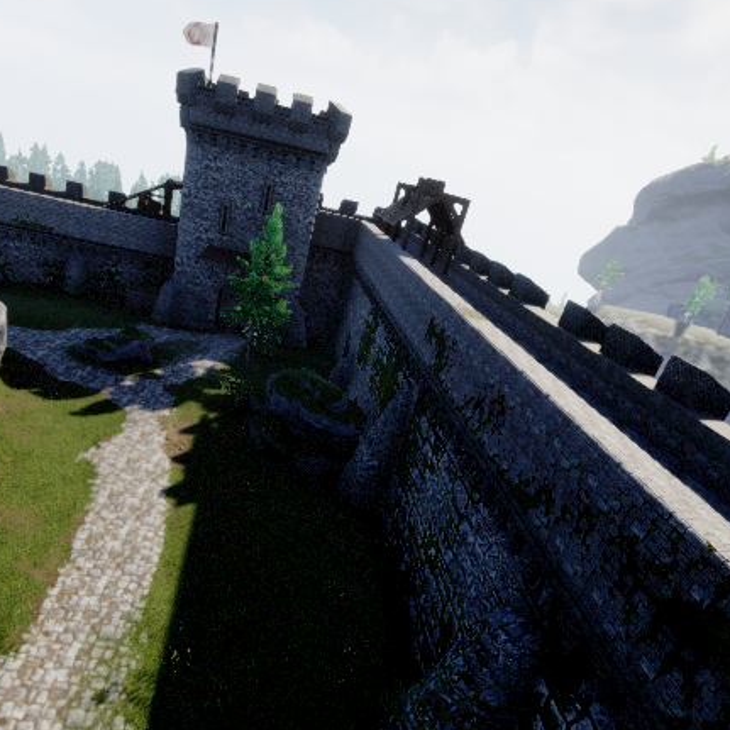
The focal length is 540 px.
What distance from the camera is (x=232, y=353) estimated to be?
39.3 meters

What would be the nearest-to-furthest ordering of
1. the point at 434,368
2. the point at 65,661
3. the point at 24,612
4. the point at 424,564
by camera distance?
the point at 65,661, the point at 24,612, the point at 424,564, the point at 434,368

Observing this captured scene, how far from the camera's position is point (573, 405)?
41.4 ft

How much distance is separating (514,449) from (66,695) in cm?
1319

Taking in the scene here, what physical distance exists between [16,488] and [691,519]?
2093 centimetres

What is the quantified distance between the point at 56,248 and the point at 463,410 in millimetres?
39873

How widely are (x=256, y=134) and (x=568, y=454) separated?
114 ft

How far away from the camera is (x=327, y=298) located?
47.4 metres

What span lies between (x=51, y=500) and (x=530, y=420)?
56.6 feet

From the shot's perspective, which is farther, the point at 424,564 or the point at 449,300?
the point at 449,300

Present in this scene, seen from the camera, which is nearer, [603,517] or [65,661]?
[603,517]

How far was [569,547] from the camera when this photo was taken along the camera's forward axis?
1077 centimetres

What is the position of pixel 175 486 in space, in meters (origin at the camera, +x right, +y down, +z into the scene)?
(-8.29, 5.34, 22.40)

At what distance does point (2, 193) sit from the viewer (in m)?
41.1

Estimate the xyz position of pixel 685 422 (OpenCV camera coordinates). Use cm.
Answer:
(779, 153, 1430)

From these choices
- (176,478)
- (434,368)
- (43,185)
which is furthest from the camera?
(43,185)

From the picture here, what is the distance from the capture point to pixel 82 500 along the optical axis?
64.4 feet

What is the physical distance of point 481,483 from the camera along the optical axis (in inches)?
630

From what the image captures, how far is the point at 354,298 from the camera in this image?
141 ft

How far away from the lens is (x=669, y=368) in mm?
15660

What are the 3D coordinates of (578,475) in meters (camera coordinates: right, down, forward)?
(4.18, 2.25, 11.11)

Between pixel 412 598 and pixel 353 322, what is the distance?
25.7 metres

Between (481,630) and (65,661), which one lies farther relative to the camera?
(65,661)
